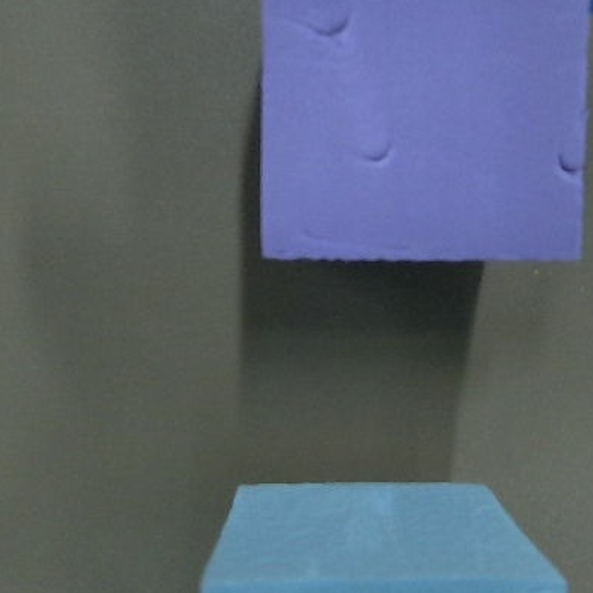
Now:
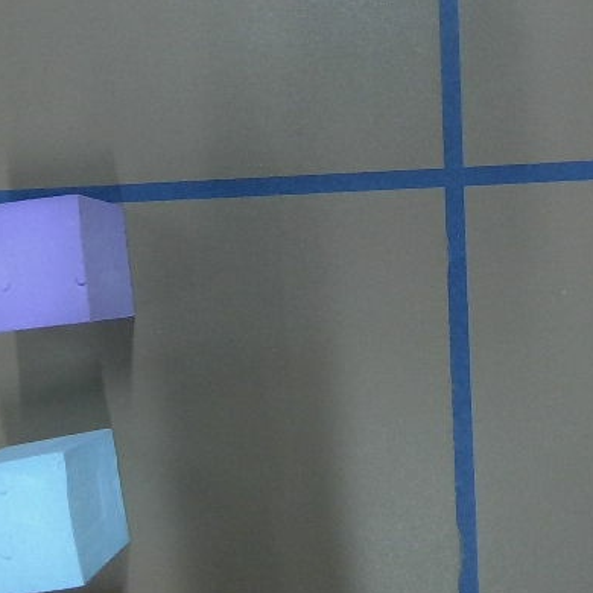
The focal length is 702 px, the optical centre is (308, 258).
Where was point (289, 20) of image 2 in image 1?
out of view
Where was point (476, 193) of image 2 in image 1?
out of view
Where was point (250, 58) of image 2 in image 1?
out of view
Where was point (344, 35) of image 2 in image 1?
out of view
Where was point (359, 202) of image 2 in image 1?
out of view
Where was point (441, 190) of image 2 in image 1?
out of view
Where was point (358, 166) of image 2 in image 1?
out of view
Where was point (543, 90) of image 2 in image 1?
out of view
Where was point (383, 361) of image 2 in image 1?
out of view
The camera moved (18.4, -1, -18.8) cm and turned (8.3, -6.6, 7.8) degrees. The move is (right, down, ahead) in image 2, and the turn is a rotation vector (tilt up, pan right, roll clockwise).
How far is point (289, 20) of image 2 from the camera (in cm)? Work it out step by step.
Match in image 1: out of view, so can't triangulate
Estimated depth ≈ 36.9 cm
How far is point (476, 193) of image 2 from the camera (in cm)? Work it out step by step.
Match in image 1: out of view, so can't triangulate
Estimated depth ≈ 36.1 cm
